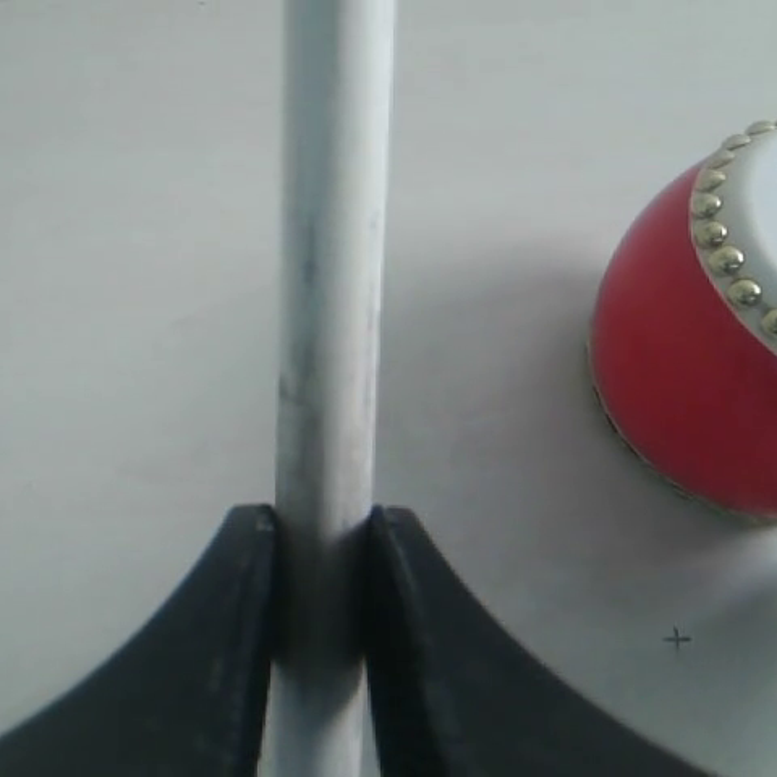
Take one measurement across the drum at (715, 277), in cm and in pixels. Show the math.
True size ≈ 12.7 cm
Opposite edges: (715, 151), (715, 504)
Apparent size = 504 − 151 = 353 px
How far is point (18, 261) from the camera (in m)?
0.33
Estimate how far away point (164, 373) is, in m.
0.32
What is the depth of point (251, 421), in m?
0.31
